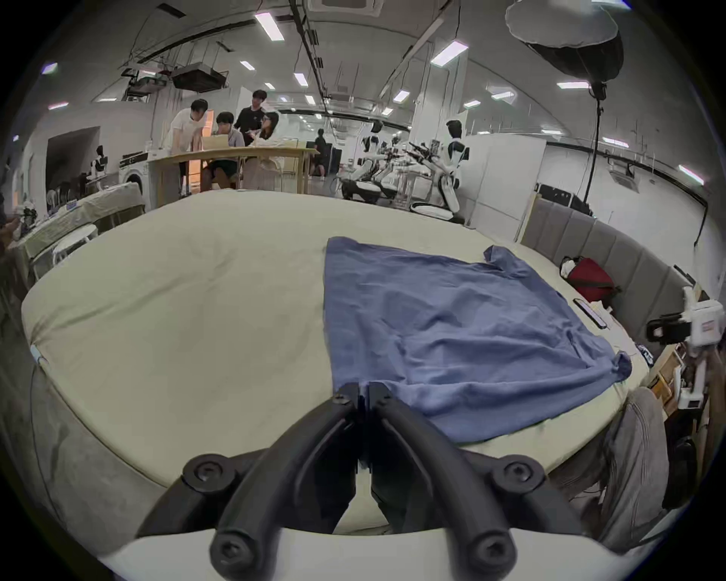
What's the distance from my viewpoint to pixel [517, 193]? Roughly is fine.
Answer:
2.23 m or so.
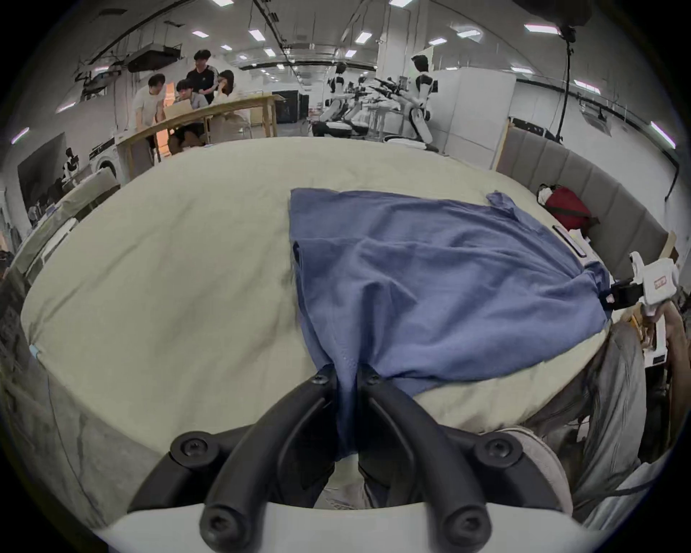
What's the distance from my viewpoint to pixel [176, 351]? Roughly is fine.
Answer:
0.11 m or so.
